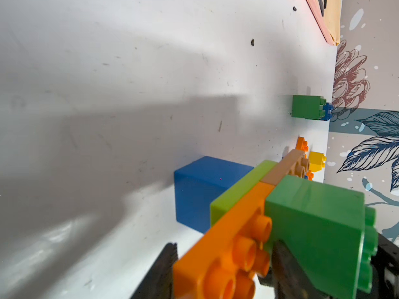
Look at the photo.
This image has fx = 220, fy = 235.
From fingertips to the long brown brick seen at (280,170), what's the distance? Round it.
6 cm
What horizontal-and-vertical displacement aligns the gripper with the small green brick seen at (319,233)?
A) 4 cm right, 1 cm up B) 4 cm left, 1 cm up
A
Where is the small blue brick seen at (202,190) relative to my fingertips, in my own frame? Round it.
1 cm left, 0 cm up, 3 cm forward
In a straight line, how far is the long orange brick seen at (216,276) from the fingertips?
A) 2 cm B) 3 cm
B
